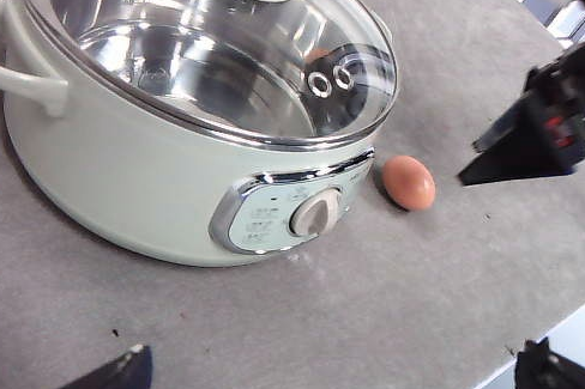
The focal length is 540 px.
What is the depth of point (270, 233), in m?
0.335
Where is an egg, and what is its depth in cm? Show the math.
Location: (409, 182)
Edge pixels: (396, 157), (422, 210)
Size in the image = sqrt((422 - 396)^2 + (210 - 157)^2) = 59 px
Physical size ≈ 5.6 cm
Distance = focal length * physical size / size in the image = 540 * 5.6 / 59 = 51.3 cm
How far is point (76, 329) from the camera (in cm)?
32.5
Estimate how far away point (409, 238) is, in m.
0.504
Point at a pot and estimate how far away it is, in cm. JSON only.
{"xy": [174, 193], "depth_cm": 29.9}
